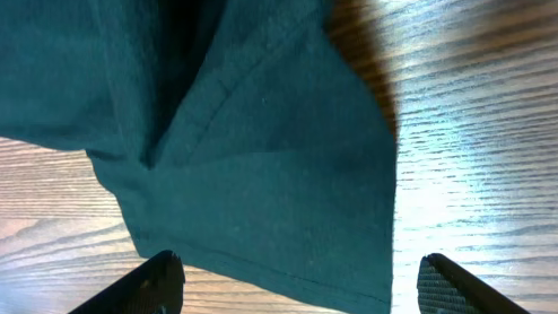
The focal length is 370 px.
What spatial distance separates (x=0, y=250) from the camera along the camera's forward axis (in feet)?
1.197

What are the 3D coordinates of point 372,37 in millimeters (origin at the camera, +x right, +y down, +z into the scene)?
(33, -42, 126)

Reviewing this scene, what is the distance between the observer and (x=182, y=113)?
16.4cm

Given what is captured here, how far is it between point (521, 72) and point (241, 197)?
125mm

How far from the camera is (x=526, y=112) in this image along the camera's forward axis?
0.118 meters

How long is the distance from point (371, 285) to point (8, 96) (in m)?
0.227

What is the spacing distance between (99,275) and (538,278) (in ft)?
0.996

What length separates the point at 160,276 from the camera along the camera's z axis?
84 millimetres

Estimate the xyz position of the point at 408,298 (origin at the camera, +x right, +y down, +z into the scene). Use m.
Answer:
(0.066, 0.072, 0.186)

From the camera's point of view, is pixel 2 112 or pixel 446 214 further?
pixel 2 112

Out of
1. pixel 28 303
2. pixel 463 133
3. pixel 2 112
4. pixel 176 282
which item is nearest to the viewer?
pixel 176 282

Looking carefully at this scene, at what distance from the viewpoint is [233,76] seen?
147 millimetres

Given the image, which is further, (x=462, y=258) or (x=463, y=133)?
(x=462, y=258)

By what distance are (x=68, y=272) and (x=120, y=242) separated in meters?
0.103

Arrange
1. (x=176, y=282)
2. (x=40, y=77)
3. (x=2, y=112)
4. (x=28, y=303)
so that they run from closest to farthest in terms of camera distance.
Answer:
(x=176, y=282)
(x=40, y=77)
(x=2, y=112)
(x=28, y=303)

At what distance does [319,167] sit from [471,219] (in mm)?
67

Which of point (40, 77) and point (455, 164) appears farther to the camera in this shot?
point (40, 77)

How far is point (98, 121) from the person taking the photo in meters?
0.193

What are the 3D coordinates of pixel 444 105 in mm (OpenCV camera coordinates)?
(60, -19, 128)

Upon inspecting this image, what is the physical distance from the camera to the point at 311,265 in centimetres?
18.9

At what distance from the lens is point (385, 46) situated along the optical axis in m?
0.125

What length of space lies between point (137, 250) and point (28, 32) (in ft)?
0.476

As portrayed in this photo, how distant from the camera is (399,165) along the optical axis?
0.148 m
